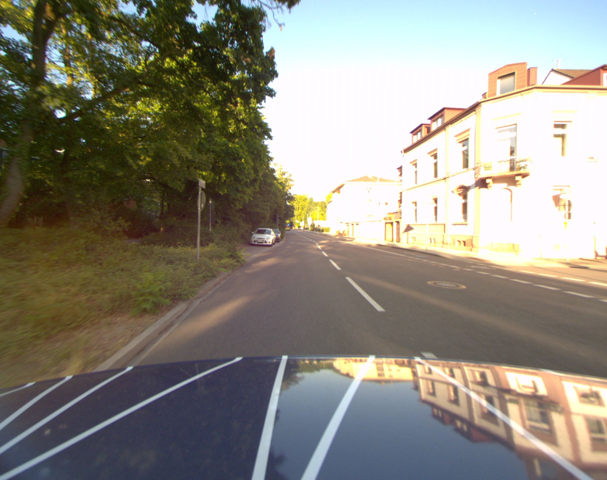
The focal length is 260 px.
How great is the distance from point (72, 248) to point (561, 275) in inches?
652

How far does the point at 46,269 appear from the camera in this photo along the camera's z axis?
16.8ft

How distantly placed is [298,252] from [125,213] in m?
18.9

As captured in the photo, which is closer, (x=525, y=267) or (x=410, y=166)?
(x=525, y=267)

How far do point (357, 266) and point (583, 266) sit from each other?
11.9m

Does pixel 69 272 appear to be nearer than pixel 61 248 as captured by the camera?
Yes

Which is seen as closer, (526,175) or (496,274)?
(496,274)

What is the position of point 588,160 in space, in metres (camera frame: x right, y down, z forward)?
(15.81, -4.50, 15.42)

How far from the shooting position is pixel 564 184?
50.5 ft

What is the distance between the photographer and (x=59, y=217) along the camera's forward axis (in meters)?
19.0

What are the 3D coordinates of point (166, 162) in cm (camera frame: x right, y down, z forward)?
(-403, -226, 714)

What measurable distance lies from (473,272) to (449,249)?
10.0m

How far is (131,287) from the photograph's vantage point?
4946 mm

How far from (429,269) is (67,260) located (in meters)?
11.8

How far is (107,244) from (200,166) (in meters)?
3.78

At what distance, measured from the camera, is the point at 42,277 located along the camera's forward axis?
5033 millimetres

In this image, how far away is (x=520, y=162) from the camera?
15.4 m

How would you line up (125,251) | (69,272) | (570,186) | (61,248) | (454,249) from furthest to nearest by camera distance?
(454,249) → (570,186) → (125,251) → (61,248) → (69,272)

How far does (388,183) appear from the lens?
51567 millimetres

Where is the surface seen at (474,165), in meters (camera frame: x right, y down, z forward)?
(10.99, -4.87, 17.38)

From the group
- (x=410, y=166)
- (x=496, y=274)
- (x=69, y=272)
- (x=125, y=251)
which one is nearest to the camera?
(x=69, y=272)

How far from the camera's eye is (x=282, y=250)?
18897 mm

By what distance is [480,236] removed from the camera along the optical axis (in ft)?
55.4
